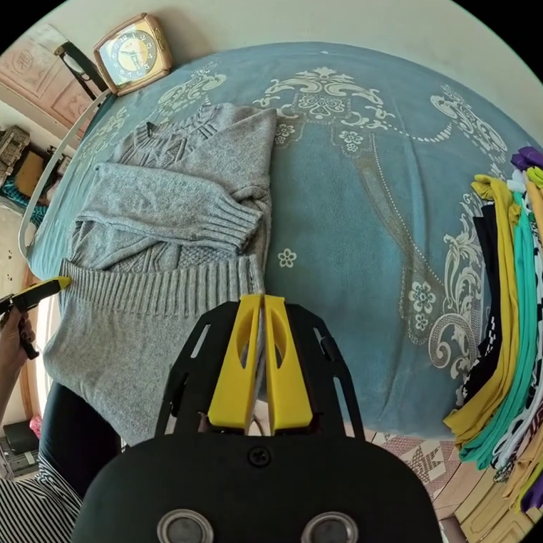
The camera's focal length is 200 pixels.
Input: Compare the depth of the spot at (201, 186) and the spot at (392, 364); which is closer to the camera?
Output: The spot at (392, 364)
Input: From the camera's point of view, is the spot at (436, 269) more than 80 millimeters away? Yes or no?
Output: Yes
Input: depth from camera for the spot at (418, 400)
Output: About 142 millimeters
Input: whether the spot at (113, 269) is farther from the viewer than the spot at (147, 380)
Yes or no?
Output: Yes
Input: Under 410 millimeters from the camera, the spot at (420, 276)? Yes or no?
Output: Yes
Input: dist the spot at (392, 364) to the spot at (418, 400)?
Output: About 54 millimeters
